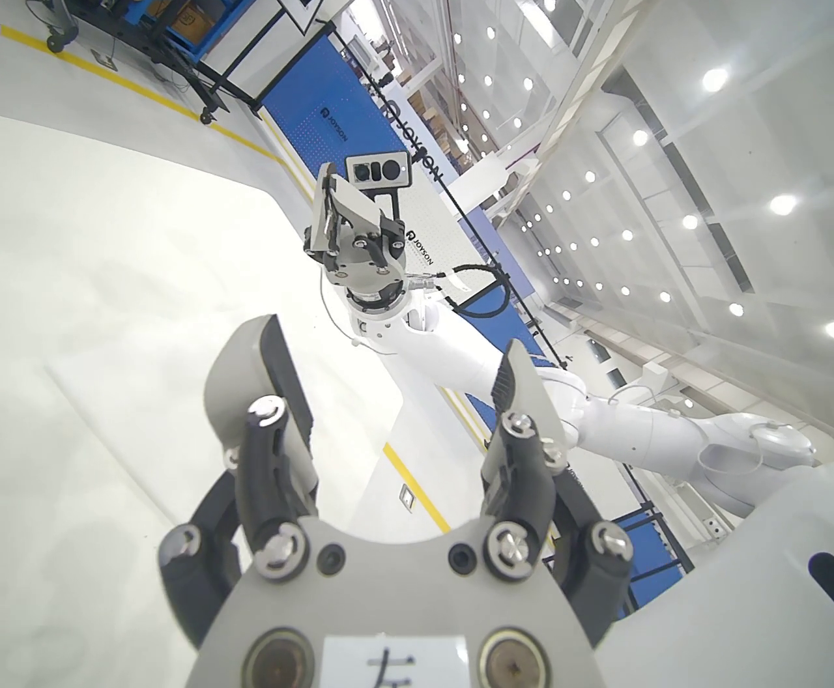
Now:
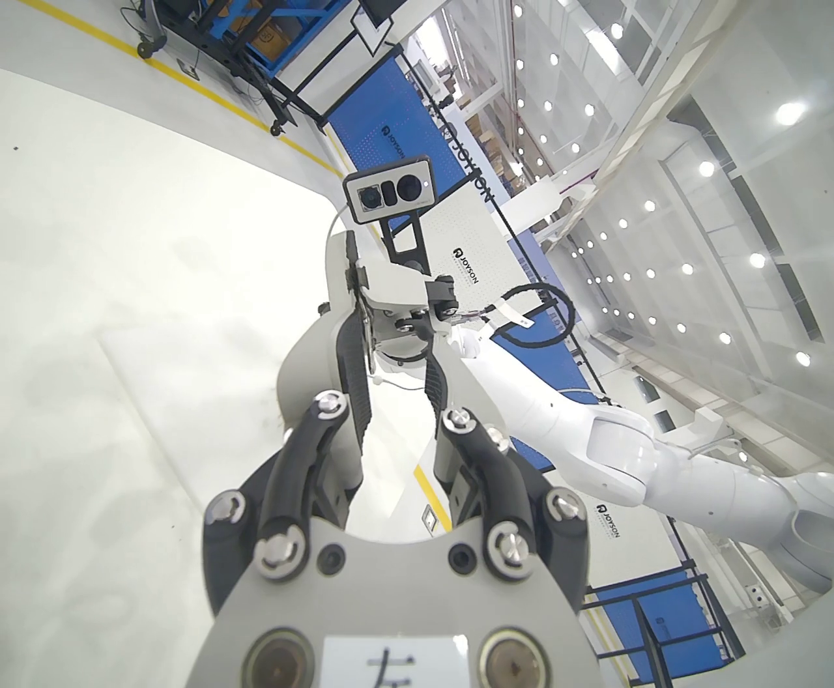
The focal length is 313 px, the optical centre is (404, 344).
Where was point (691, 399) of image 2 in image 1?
[638, 355]
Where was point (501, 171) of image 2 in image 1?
[447, 148]
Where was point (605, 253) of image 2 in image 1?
[552, 225]
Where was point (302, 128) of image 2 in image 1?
[235, 113]
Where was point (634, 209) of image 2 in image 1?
[576, 181]
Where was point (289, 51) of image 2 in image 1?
[213, 32]
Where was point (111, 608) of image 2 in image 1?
[100, 622]
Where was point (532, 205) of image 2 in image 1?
[479, 183]
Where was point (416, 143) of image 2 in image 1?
[357, 124]
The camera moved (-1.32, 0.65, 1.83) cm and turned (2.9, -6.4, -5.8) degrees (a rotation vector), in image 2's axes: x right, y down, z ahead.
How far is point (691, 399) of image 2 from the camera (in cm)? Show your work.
In image 1: (638, 355)
Lens distortion: too large to triangulate
Depth by eye ≈ 515.7 cm
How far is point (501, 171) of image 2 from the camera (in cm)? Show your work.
In image 1: (447, 148)
Lens distortion: small
Corrected for the turn = (447, 148) rotated by (-2.9, 6.4, 5.8) degrees = (500, 172)
Disparity in x = 500 - 501 = -1 px, too small to triangulate
Depth by eye ≈ 602.6 cm
